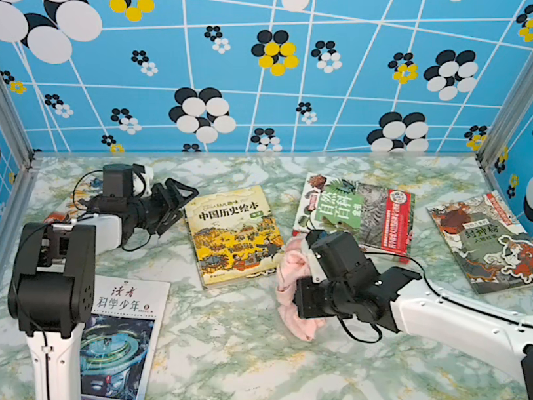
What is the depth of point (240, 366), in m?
0.888
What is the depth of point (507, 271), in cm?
99.9
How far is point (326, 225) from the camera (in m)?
1.055
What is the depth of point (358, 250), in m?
0.705
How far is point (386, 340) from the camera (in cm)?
92.0
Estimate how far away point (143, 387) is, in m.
0.856
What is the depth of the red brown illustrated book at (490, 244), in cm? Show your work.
Real size ~ 22.8 cm
Endpoints: (462, 199), (517, 289)
Size in pixels = sqrt((517 - 462)**2 + (289 - 199)**2) = 105 px
Focal length ~ 480 px
Depth = focal length * real size / size in pixels = 480 * 22.8 / 105 = 104.2 cm
